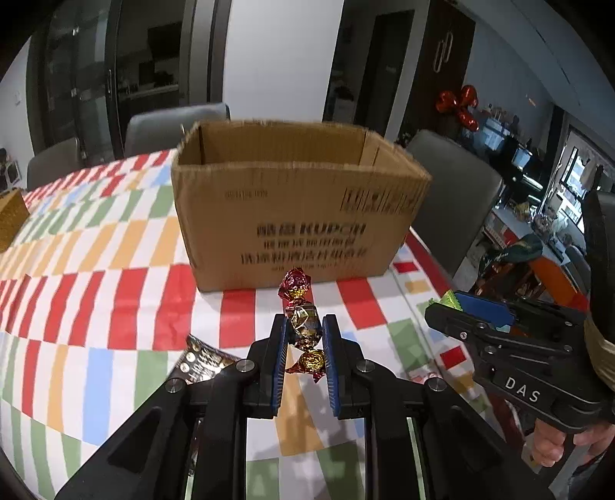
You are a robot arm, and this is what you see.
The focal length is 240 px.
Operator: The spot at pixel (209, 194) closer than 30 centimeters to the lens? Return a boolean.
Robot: True
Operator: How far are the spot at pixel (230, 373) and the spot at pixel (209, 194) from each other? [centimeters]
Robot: Close to 13.3 centimeters.
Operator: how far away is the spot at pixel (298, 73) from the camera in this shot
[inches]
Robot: 39.7 inches, roughly.
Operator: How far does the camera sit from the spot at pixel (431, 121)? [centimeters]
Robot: Roughly 199.0 centimeters from the viewpoint.
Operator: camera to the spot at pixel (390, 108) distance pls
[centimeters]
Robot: Somewhere near 221.4 centimeters.
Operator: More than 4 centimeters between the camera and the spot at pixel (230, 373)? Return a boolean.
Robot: True
